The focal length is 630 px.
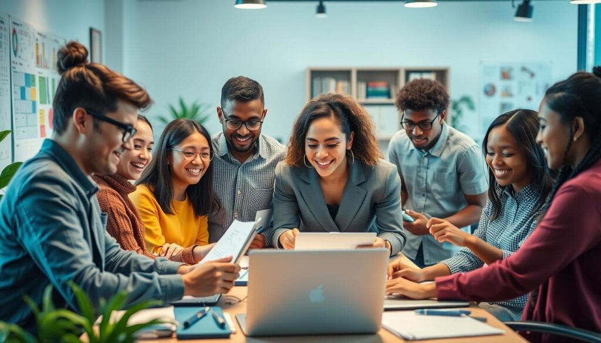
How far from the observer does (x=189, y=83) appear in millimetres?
7098

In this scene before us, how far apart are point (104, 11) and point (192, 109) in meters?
1.31

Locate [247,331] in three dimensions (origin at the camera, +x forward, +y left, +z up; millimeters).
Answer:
(1709, 144, -435)

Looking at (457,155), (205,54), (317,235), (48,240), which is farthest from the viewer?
(205,54)

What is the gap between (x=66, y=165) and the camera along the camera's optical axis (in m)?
1.67

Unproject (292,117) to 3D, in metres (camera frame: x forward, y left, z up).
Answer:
(7.18, 0.09, 0.62)

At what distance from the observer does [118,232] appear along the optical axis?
7.42ft

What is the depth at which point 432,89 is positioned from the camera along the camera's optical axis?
3.25m

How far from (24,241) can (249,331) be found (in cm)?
62

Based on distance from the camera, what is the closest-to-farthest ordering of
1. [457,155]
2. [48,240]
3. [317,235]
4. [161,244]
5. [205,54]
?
[48,240], [317,235], [161,244], [457,155], [205,54]

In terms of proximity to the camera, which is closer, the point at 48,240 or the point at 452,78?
the point at 48,240

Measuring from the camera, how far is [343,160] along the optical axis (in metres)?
2.72

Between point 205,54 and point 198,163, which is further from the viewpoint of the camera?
point 205,54

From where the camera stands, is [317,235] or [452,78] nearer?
[317,235]

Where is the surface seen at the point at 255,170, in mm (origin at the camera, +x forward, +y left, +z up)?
(2824, 204, 3)

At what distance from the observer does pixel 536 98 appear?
735 cm

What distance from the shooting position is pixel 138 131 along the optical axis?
2514mm

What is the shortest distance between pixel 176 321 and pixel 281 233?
94cm

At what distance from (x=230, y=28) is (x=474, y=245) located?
17.6 ft

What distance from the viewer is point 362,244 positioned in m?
2.16

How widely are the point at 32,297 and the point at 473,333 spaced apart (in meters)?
1.18

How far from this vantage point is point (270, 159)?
2.86 meters

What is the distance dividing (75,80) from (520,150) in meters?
1.56
